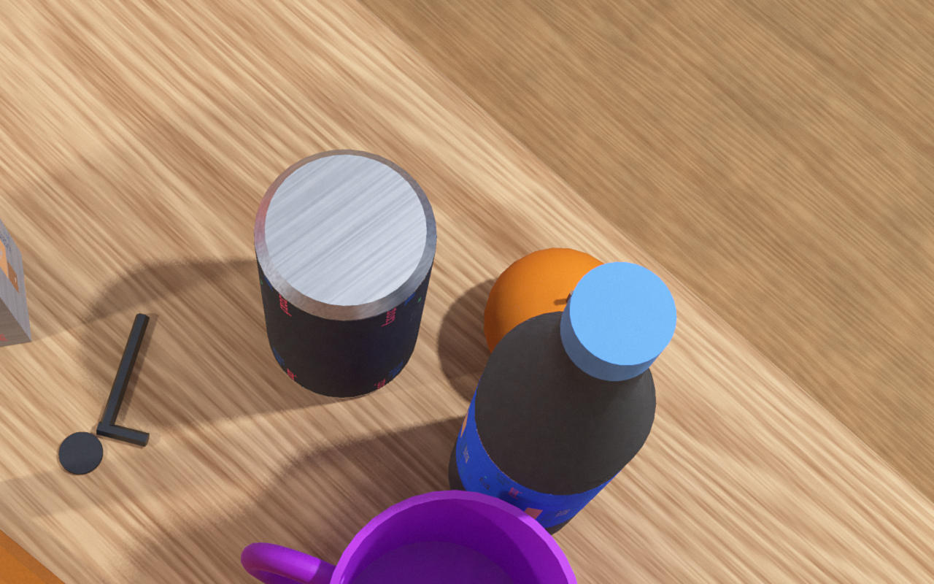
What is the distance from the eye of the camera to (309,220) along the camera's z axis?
19.88 inches

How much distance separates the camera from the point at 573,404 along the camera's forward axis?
1.406 ft

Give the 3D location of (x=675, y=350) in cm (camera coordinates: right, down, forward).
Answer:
(9.4, 2.6, 63.2)

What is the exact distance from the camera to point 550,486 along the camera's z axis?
47.6cm

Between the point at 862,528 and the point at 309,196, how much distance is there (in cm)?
28.7

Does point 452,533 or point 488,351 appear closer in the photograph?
point 452,533

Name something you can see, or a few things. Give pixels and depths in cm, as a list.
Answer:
- bottle (567, 397): 42.7 cm
- coin (80, 453): 59.1 cm

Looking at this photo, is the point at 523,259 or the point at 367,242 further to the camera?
the point at 523,259

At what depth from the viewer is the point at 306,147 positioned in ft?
2.119

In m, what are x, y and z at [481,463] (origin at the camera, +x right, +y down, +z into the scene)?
(0.005, 0.062, 0.509)

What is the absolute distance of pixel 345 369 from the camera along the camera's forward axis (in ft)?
1.845

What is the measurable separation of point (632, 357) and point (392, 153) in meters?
0.287

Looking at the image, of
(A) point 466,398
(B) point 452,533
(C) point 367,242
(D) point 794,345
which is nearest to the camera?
(C) point 367,242

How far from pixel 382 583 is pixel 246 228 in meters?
0.169

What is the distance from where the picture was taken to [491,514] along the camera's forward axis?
0.511m

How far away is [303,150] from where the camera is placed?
64.5 centimetres

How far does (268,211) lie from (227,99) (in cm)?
16.2

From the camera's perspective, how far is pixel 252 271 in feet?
2.050
